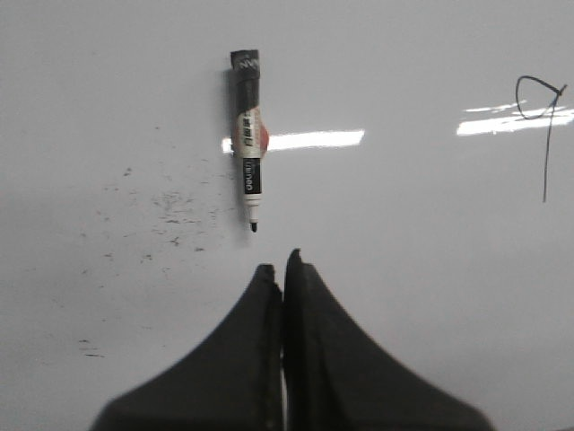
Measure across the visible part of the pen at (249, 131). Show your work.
True size ≈ 13.6 cm
Edges: (247, 50), (253, 231)
Apparent size = √((253 − 247)² + (231 − 50)²) = 181 px
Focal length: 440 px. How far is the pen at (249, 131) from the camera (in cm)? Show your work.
Depth = focal length × true size / apparent size = 440 × 13.6 / 181 = 33.1 cm
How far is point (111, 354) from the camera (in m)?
0.348
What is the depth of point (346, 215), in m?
0.381
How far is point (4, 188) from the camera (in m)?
0.324
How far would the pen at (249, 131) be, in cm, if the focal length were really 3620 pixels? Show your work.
Depth = focal length × true size / apparent size = 3620 × 13.6 / 181 = 272.0 cm
